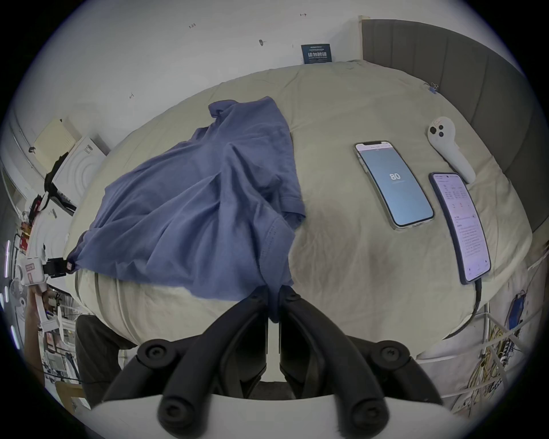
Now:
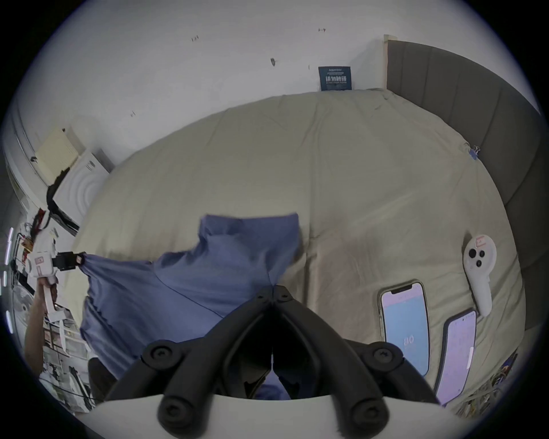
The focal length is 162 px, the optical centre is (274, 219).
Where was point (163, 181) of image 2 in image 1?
[169, 129]
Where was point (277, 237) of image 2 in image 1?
[268, 121]
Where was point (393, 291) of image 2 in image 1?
[365, 144]
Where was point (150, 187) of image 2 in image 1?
[156, 137]
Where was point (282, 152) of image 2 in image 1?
[270, 92]
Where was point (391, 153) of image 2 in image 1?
[355, 86]
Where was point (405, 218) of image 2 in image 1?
[366, 111]
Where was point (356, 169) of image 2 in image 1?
[326, 93]
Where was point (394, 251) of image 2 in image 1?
[360, 125]
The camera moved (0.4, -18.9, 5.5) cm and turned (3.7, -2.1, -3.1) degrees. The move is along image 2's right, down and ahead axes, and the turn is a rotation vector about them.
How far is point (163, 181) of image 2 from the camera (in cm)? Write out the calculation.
Match in image 1: (169, 129)
Lens distortion: too large to triangulate
Depth by eye ~ 41.7 cm
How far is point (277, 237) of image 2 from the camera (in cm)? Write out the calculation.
Match in image 1: (268, 121)
Lens distortion: too large to triangulate
Depth by eye ~ 22.2 cm
